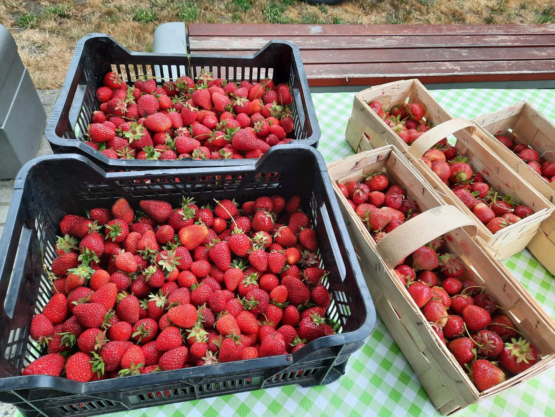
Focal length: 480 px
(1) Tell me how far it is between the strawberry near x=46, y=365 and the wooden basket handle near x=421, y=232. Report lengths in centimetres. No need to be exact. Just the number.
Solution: 42
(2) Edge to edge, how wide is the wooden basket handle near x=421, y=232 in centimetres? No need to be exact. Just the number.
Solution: 3
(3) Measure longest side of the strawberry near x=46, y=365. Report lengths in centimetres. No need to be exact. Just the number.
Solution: 4
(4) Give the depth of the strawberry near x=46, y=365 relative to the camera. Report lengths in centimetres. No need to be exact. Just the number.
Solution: 48
